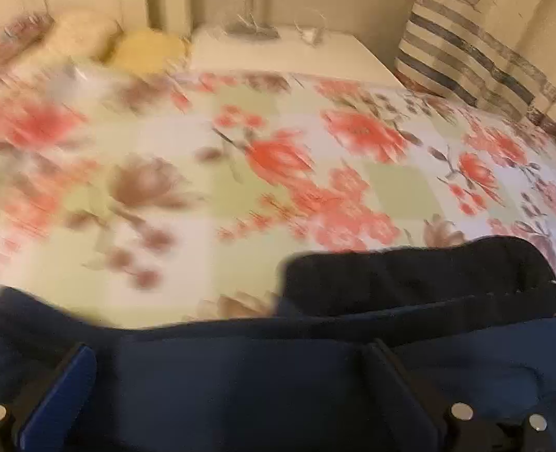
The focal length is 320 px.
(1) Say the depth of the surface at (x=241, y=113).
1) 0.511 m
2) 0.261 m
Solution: 2) 0.261 m
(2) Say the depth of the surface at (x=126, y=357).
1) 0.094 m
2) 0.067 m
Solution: 1) 0.094 m
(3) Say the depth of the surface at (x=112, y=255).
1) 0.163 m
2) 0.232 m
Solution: 1) 0.163 m
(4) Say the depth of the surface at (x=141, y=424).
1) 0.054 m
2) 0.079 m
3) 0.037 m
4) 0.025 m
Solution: 2) 0.079 m
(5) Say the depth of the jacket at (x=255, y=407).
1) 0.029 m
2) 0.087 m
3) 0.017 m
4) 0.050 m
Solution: 2) 0.087 m
